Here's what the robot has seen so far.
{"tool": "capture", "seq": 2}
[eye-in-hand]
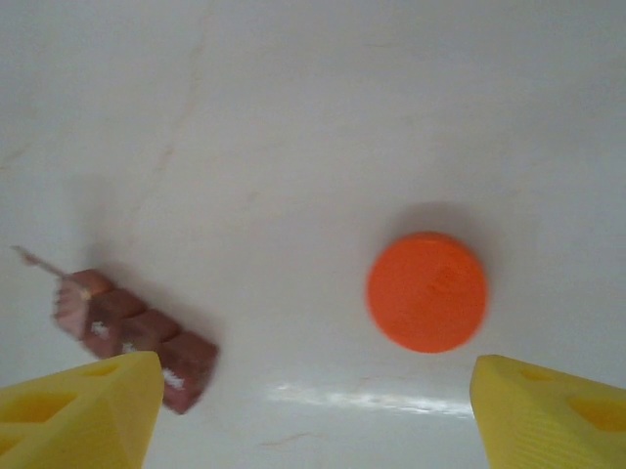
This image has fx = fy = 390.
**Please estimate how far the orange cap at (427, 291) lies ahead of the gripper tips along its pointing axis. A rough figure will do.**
0.06 meters

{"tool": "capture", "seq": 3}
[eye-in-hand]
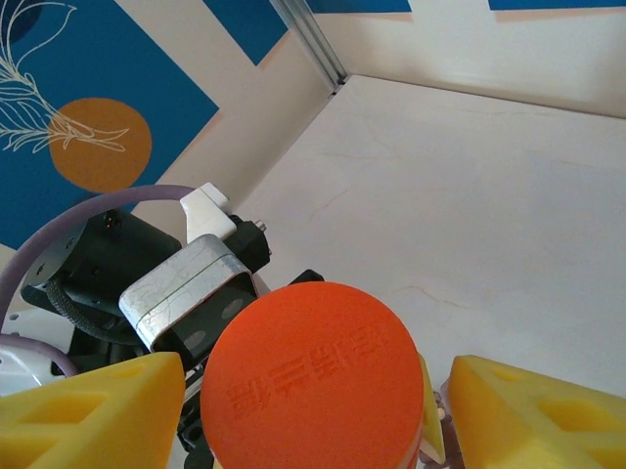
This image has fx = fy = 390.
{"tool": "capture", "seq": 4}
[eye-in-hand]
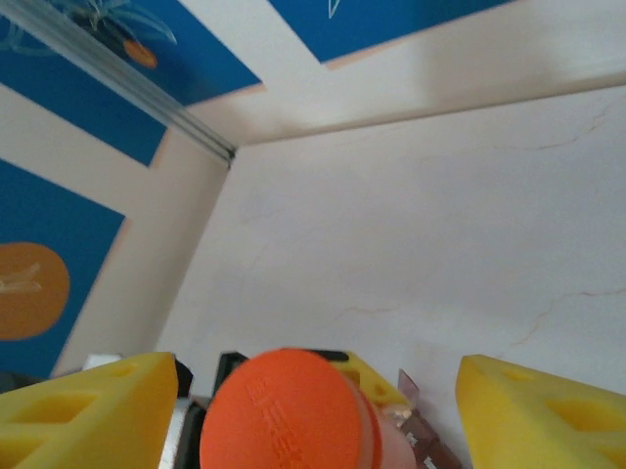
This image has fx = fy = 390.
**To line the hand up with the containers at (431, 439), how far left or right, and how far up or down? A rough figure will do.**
right: 0.11 meters, then down: 0.26 meters

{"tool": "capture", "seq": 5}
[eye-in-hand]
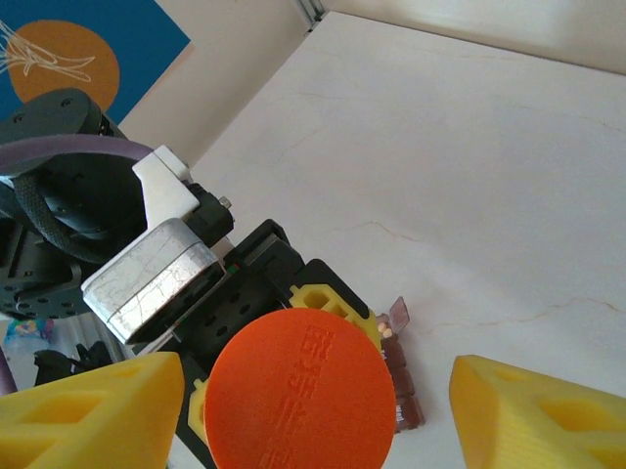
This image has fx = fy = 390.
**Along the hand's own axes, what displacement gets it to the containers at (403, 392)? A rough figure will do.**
right: 0.09 meters, then down: 0.23 meters, then forward: 0.20 meters

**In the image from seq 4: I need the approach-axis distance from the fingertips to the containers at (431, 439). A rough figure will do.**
0.16 meters

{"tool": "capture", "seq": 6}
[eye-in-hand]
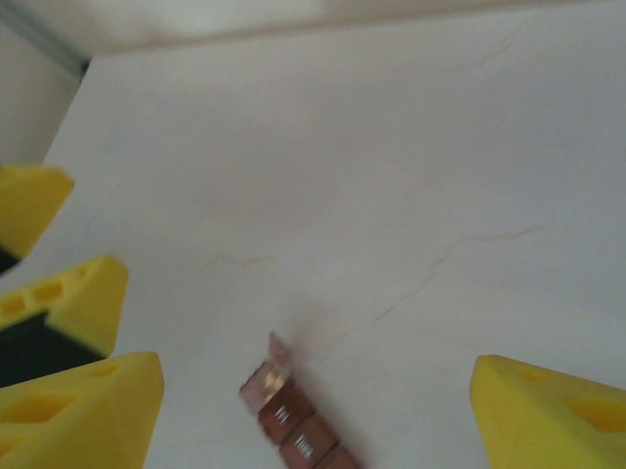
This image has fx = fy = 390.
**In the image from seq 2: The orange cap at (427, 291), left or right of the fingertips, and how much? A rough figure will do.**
right: 0.05 meters

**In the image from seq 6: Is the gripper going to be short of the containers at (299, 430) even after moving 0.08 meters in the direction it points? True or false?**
true

